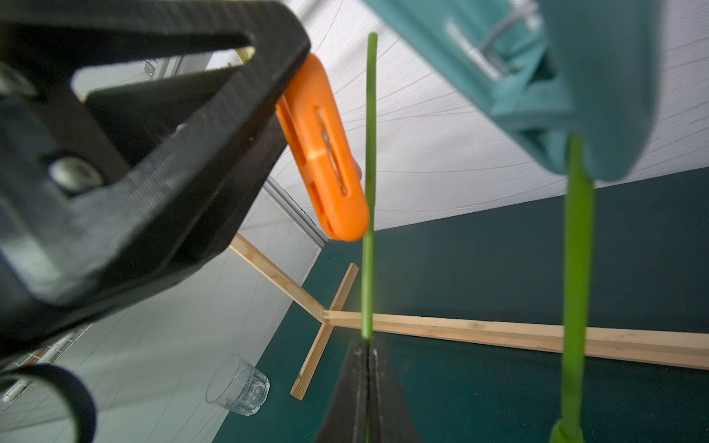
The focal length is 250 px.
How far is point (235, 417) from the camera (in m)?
0.52
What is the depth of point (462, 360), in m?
0.34
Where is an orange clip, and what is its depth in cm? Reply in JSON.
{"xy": [306, 108], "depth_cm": 7.9}
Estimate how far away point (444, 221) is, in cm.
56.6
